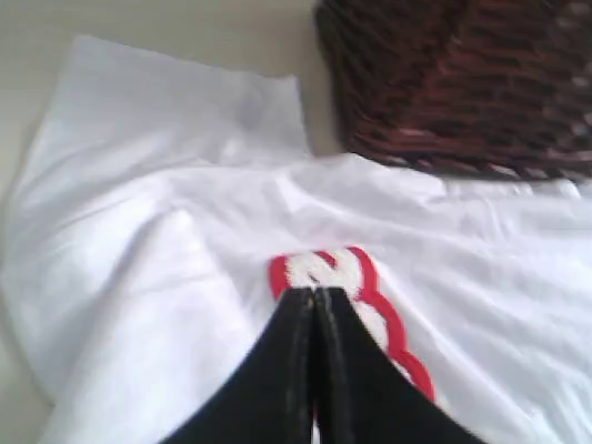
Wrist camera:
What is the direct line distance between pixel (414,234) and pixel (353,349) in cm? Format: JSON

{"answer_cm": 28.9}

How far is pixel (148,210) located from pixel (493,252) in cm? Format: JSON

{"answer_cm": 23.2}

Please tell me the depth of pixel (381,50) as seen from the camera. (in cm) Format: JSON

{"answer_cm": 38.0}

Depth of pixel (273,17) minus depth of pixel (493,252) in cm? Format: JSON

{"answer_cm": 12.6}

